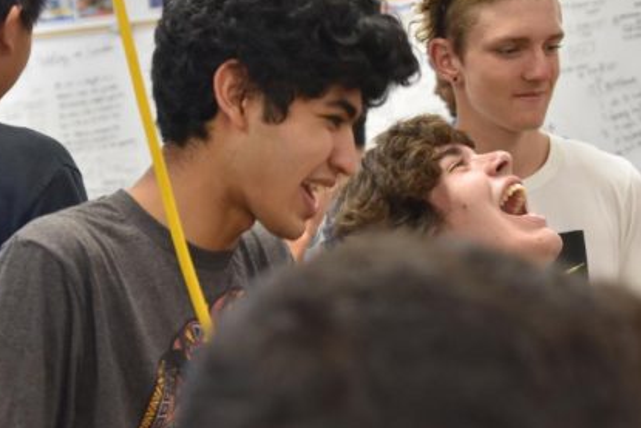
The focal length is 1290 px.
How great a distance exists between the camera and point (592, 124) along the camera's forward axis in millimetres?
6142

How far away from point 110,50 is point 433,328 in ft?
23.6

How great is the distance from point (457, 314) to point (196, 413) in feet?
0.39

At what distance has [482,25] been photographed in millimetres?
2236

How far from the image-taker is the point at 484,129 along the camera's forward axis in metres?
2.22

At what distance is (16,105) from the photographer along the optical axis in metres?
7.90

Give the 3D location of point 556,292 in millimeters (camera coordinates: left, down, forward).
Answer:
(-99, 33, 534)

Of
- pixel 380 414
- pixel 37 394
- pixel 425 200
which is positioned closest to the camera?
pixel 380 414

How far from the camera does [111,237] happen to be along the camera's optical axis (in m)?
1.41

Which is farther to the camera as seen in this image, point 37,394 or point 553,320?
point 37,394

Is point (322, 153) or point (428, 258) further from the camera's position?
point (322, 153)

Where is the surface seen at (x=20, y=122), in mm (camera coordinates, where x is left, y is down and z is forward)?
(1768, -537, 7853)

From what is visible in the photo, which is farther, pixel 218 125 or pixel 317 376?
pixel 218 125

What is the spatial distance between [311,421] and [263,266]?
115 centimetres

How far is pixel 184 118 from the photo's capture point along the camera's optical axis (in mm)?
1514

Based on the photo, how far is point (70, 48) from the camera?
7.66m

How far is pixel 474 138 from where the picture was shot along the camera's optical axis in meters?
2.24

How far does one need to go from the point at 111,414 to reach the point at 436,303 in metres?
0.92

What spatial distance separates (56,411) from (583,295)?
2.96 ft

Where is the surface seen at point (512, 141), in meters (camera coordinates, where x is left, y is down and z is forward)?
(-0.33, -0.12, 2.19)

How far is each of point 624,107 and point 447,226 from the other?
4551 millimetres

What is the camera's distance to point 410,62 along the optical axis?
152cm

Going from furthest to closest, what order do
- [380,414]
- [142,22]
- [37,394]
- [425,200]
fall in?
[142,22] → [425,200] → [37,394] → [380,414]
